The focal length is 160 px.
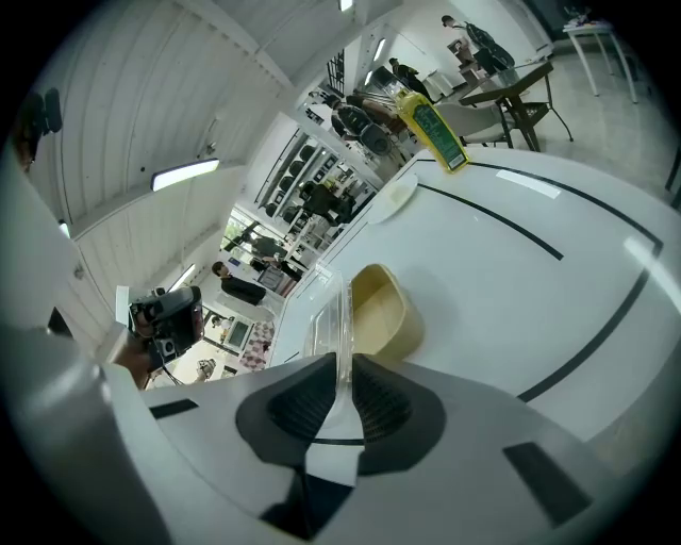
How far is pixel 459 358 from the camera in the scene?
104mm

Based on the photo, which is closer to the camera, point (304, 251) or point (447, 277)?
point (447, 277)

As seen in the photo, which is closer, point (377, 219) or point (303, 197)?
point (377, 219)

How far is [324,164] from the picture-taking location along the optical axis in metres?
2.816

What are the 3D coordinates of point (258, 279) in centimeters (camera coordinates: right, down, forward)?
(-305.5, 25.0, 539.3)

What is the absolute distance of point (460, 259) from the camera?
0.151 metres

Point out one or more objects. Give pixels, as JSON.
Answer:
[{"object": "tan box", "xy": [388, 313]}, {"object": "clear lid", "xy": [330, 317]}, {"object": "white table", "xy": [516, 271]}]

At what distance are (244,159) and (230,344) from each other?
3812 millimetres

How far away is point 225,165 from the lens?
8.117ft

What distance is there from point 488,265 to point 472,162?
0.668 ft

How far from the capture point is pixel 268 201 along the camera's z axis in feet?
11.116

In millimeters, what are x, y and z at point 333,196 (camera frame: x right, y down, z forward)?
(-147, -1147, 2299)

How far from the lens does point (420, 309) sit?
0.528 feet

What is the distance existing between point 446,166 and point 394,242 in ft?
0.515

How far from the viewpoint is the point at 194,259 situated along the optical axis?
3.434 m

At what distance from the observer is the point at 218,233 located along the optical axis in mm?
3781

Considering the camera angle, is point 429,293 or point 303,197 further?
point 303,197

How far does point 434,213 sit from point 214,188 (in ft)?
13.581
